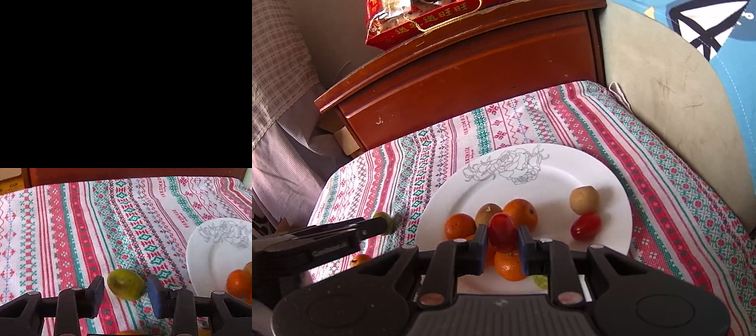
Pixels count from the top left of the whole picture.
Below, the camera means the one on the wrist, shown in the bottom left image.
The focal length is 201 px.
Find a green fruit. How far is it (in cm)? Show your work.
Location: (125, 284)
Edge pixels: (113, 270), (140, 298)
Span in pixels = √((140 - 113)² + (298 - 270)²) = 39 px
Real span ≈ 3.6 cm
Depth = focal length · real span / span in pixels = 201 · 3.6 / 39 = 18.6 cm
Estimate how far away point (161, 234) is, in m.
0.257
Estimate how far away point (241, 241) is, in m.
0.262
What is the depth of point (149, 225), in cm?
26.7
